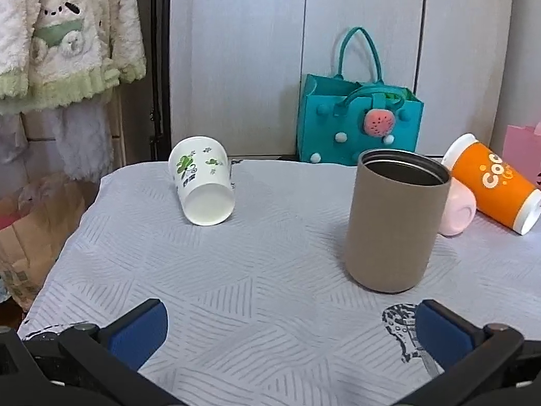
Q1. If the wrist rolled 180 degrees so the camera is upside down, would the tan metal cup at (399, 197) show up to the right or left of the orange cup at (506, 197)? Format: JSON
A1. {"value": "right"}

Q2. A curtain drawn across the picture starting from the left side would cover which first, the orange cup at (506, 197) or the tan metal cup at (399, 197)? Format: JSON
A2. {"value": "the tan metal cup"}

